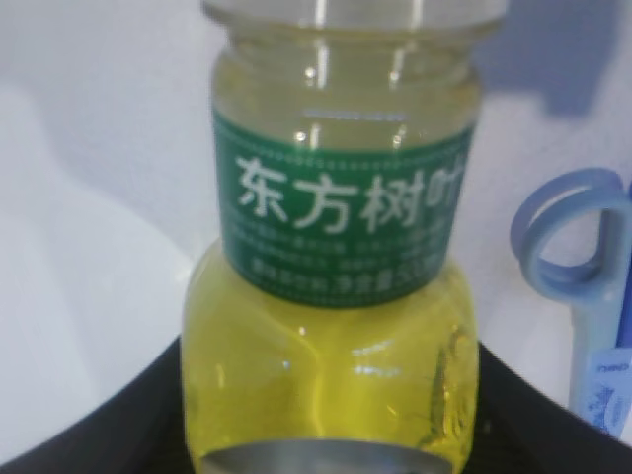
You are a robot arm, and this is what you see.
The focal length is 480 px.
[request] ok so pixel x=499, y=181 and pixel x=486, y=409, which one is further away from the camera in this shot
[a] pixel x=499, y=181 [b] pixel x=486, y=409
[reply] [a] pixel x=499, y=181
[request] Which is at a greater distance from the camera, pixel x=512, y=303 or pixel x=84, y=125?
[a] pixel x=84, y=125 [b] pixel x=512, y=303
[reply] [b] pixel x=512, y=303
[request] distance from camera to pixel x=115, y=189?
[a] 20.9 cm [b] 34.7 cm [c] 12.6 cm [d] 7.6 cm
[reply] [c] 12.6 cm
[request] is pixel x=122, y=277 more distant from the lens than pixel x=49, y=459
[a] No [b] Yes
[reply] [b] Yes
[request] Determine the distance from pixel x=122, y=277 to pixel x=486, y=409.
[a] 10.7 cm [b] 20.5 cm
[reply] [a] 10.7 cm
